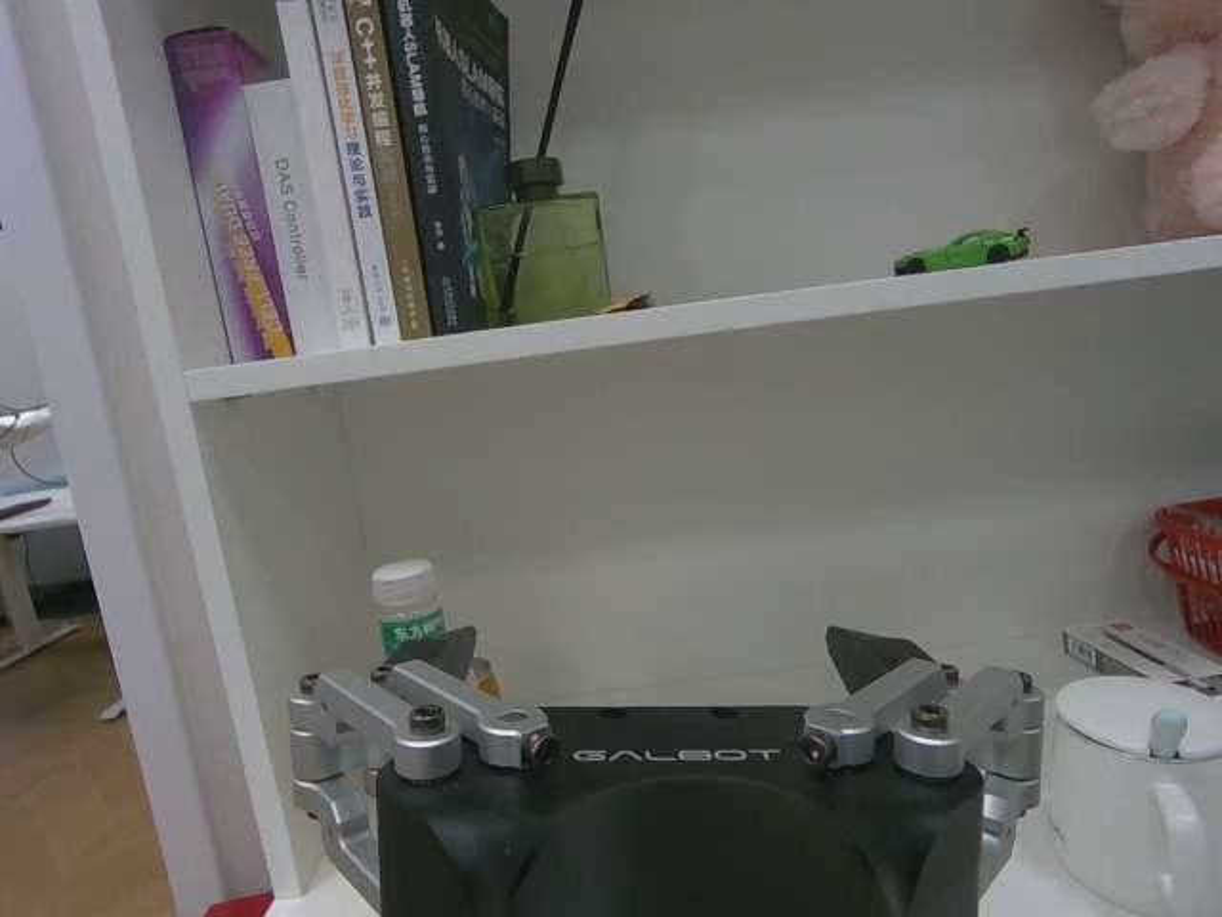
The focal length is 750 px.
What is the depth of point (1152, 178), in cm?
58.8
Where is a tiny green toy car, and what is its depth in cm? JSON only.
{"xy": [986, 247], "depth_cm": 47.2}
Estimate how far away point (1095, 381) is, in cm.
67.6
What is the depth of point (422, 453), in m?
0.682
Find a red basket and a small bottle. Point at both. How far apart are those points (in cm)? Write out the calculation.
Red basket: pixel (1186, 545), depth ≈ 62.5 cm
Small bottle: pixel (405, 587), depth ≈ 47.4 cm
Difference in the image plane ≈ 61.3 cm
Depth difference = 62.5 - 47.4 = 15.1 cm
Distance = √(difference in the image plane² + depth difference²) = √(61.3² + 15.1²) = 63.1 cm
